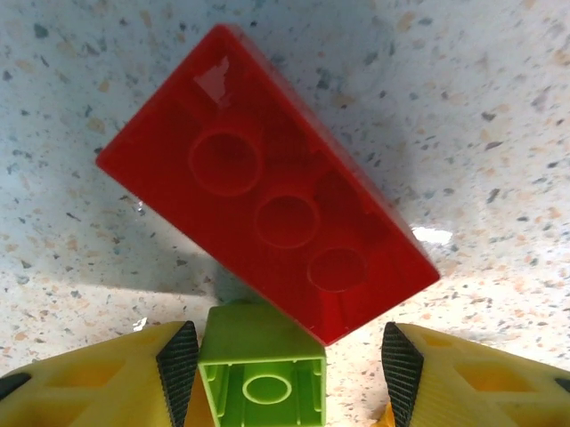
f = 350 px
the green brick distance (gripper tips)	1 cm
